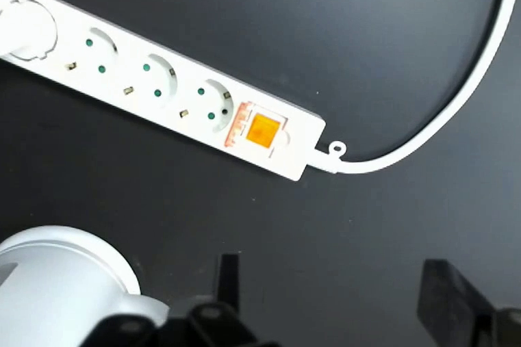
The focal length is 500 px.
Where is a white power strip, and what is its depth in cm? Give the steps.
Position in the image: (104, 61)
Opposite edges: (71, 87), (99, 18)
Span in pixels = √((99 - 71)² + (87 - 18)²) = 74 px
Real span ≈ 5.0 cm
Distance from the camera = focal length × real span / span in pixels = 500 × 5.0 / 74 = 33.8 cm
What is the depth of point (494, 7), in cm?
37.7
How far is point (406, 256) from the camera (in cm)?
45.1
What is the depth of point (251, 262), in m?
0.445
